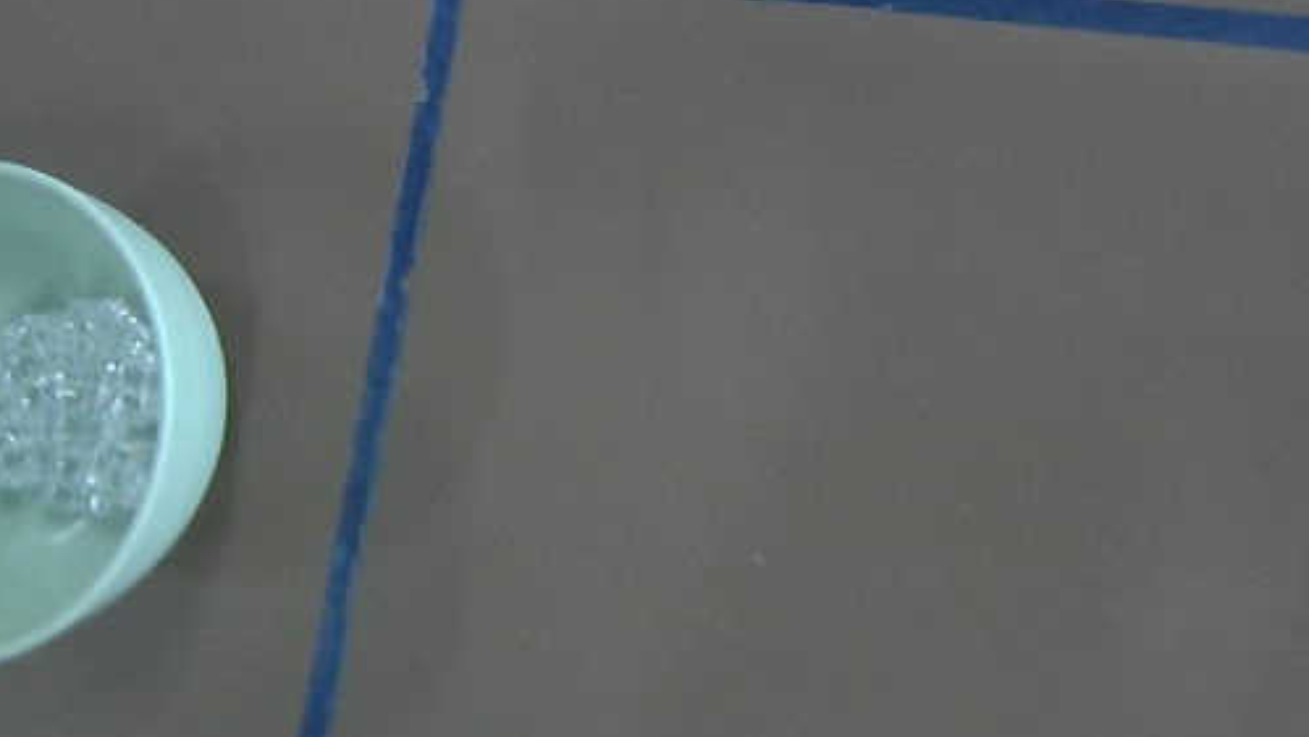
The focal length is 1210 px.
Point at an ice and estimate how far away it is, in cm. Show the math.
Pixel: (74, 371)
Edge pixels: (74, 302), (74, 520)
Size in the image = 520 - 302 = 218 px
Real size: about 6.7 cm
Distance = focal length * real size / size in the image = 1210 * 6.7 / 218 = 37.2 cm
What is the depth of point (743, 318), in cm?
35.0
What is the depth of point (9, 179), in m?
0.341
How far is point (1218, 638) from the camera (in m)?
0.317
